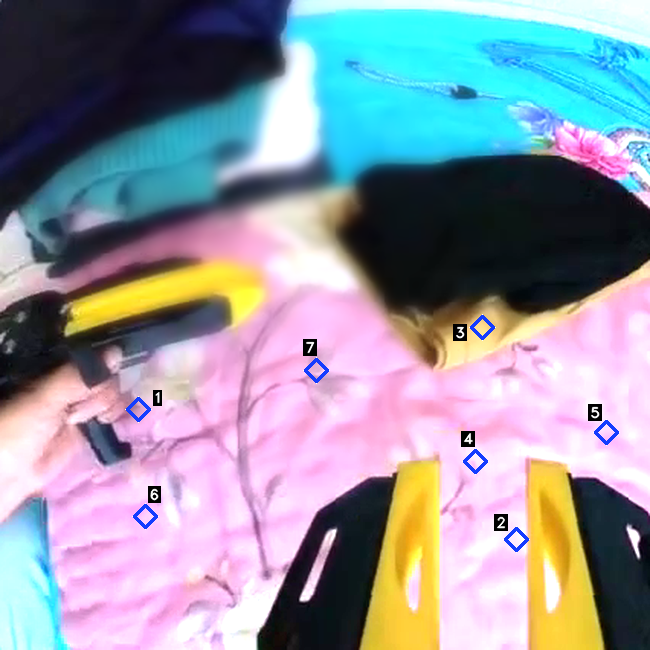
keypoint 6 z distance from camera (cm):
37.2
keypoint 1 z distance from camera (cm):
42.6
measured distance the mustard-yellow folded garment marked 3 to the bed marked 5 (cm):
16.4
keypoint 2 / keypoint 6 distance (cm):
34.6
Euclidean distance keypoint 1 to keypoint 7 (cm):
18.7
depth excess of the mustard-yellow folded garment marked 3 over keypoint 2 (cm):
8.9
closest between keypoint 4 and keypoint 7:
keypoint 4
